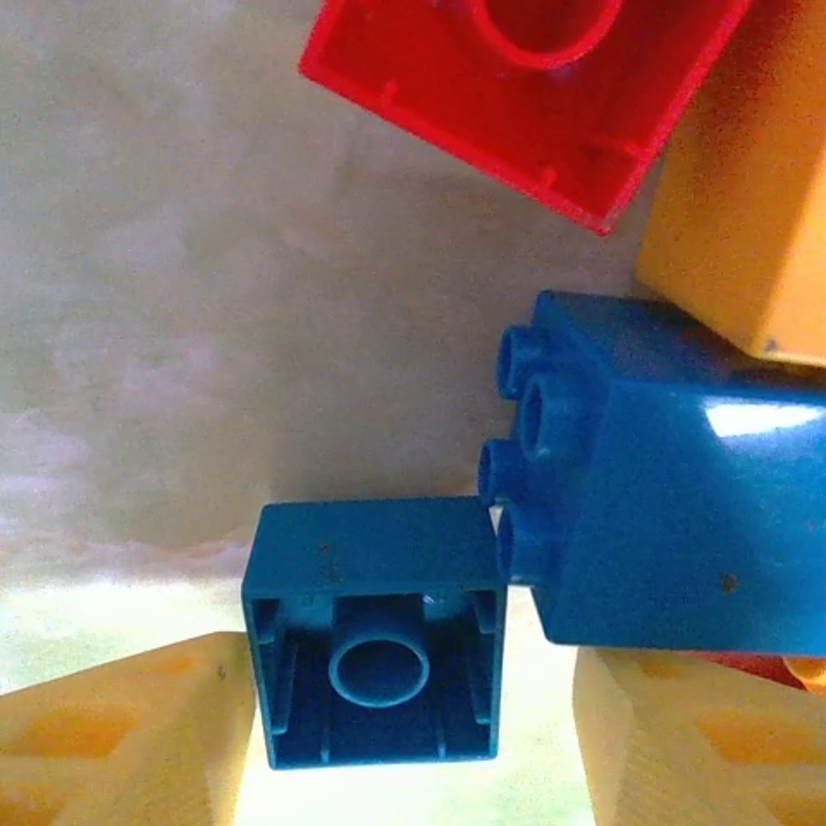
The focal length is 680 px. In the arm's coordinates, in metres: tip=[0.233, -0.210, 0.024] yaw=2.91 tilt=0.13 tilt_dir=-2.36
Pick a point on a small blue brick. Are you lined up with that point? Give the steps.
Small blue brick: at (374, 628)
Going straight down, the gripper lands at: (413, 623)
Gap right in the picture ~ -0.006 m
Gap up in the picture ~ 0.007 m
Picture right, in the arm's axes = (cos(yaw), sin(yaw)) = (cos(2.91), sin(2.91)) = (-0.973, 0.230)
Picture up, in the arm's axes = (-sin(yaw), cos(yaw)) = (-0.230, -0.973)
Move = gap right * picture right + gap up * picture up = -0.006 * (-0.973, 0.230) + 0.007 * (-0.230, -0.973) = (0.004, -0.008) m
Goal = tip + move = (0.233, -0.210) + (0.004, -0.008) = (0.237, -0.218) m
Distance to move = sqrt(0.004**2 + (-0.008)**2) = 0.009 m
Lined up (within 0.02 m)? 0.009 < 0.02, so yes
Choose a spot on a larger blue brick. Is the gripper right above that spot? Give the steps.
Larger blue brick: at (718, 515)
Going straight down, the gripper lands at: (413, 623)
Gap right in the picture ~ 0.029 m
Gap up in the picture ~ 0.029 m
Picture right, in the arm's axes = (cos(yaw), sin(yaw)) = (cos(2.91), sin(2.91)) = (-0.973, 0.230)
Picture up, in the arm's axes = (-sin(yaw), cos(yaw)) = (-0.230, -0.973)
Move = gap right * picture right + gap up * picture up = 0.029 * (-0.973, 0.230) + 0.029 * (-0.230, -0.973) = (-0.035, -0.022) m
Goal = tip + move = (0.233, -0.210) + (-0.035, -0.022) = (0.198, -0.232) m
Distance to move = sqrt((-0.035)**2 + (-0.022)**2) = 0.041 m
Lined up (within 0.02 m)? 0.041 >= 0.02, so no
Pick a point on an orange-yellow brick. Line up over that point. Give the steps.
Orange-yellow brick: at (818, 191)
Going straight down, the gripper lands at: (413, 623)
Gap right in the picture ~ 0.031 m
Gap up in the picture ~ 0.060 m
Picture right, in the arm's axes = (cos(yaw), sin(yaw)) = (cos(2.91), sin(2.91)) = (-0.973, 0.230)
Picture up, in the arm's axes = (-sin(yaw), cos(yaw)) = (-0.230, -0.973)
Move = gap right * picture right + gap up * picture up = 0.031 * (-0.973, 0.230) + 0.060 * (-0.230, -0.973) = (-0.044, -0.051) m
Goal = tip + move = (0.233, -0.210) + (-0.044, -0.051) = (0.189, -0.261) m
Distance to move = sqrt((-0.044)**2 + (-0.051)**2) = 0.067 m
Lined up before the move (within 0.02 m)? 0.067 >= 0.02, so no
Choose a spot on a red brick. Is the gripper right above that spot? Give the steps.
Red brick: at (525, 86)
Going straight down, the gripper lands at: (413, 623)
Gap right in the picture ~ 0.009 m
Gap up in the picture ~ 0.068 m
Picture right, in the arm's axes = (cos(yaw), sin(yaw)) = (cos(2.91), sin(2.91)) = (-0.973, 0.230)
Picture up, in the arm's axes = (-sin(yaw), cos(yaw)) = (-0.230, -0.973)
Move = gap right * picture right + gap up * picture up = 0.009 * (-0.973, 0.230) + 0.068 * (-0.230, -0.973) = (-0.024, -0.064) m
Goal = tip + move = (0.233, -0.210) + (-0.024, -0.064) = (0.209, -0.274) m
Distance to move = sqrt((-0.024)**2 + (-0.064)**2) = 0.068 m
Lined up (within 0.02 m)? 0.068 >= 0.02, so no
